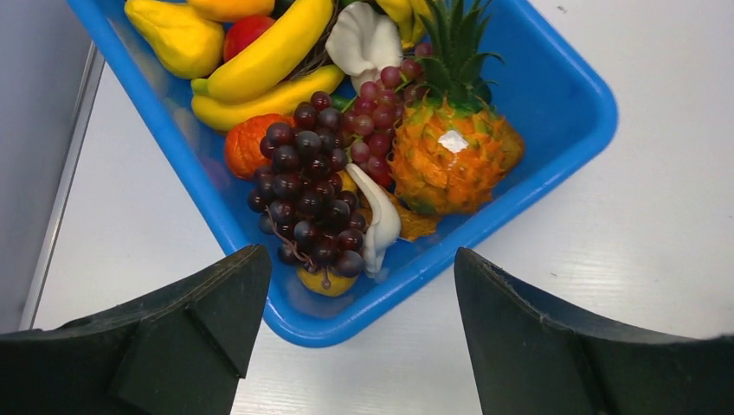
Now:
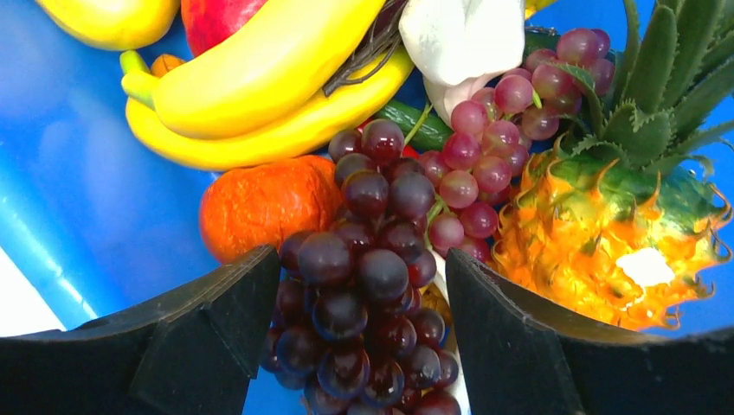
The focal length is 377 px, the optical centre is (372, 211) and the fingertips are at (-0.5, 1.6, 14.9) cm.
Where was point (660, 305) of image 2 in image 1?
[469, 165]
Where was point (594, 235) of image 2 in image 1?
[424, 128]
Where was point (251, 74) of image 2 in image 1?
[251, 63]
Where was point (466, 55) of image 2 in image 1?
[364, 59]
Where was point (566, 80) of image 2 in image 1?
[416, 66]
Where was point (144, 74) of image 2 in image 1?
[202, 79]
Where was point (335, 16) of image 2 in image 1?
[291, 38]
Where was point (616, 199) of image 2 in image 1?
[431, 108]
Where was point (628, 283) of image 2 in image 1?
[447, 152]
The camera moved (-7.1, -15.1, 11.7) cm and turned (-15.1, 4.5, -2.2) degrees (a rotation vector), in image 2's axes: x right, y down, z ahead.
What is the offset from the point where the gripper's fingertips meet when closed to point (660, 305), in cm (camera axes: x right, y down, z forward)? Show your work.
Same point in image 1: (469, 165)
Lens distortion: small
Without the rotation = (469, 165) rotated by (15.1, -4.5, 2.2) degrees = (447, 64)
Parallax in y = 64 − 305 = -241 px
Pixels from centre = 64 − 211 = -147 px
Depth = (focal length × move down − pixels from centre × move ahead) / parallax = (377 × (-15.1) − (-147) × 11.7) / (-241) = (-5692.7 − (-1719.9)) / (-241) = -3972.8 / (-241) = 16.5 cm
Right of the camera ≈ 12.8 cm
Down from the camera ≈ 4.2 cm
From the fingertips = (right, down, depth) − fingertips = (12.8, 4.2, 16.5) − (-0.5, 1.6, 14.9) = (13.3, 2.6, 1.6) cm
Would closing now pinch that exact spot? no
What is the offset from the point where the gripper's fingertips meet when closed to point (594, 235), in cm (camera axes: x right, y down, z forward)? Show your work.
Same point in image 1: (424, 128)
Lens distortion: small
Without the rotation = (424, 128) rotated by (15.1, -4.5, 2.2) degrees = (403, 18)
Parallax in y = 18 − 235 = -217 px
Pixels from centre = 18 − 211 = -193 px
Depth = (focal length × move down − pixels from centre × move ahead) / parallax = (377 × (-15.1) − (-193) × 11.7) / (-217) = (-5692.7 − (-2258.1)) / (-217) = -3434.6 / (-217) = 15.8 cm
Right of the camera = (x − centre x) × depth / focal length = (594 − 372) × 15.8 / 377 = 9.3 cm
Down from the camera = (y − centre y) × depth / focal length = (235 − 211) × 15.8 / 377 = 1.0 cm
From the fingertips = (right, down, depth) − fingertips = (9.3, 1.0, 15.8) − (-0.5, 1.6, 14.9) = (9.8, -0.6, 0.9) cm
Would closing now pinch that exact spot? no
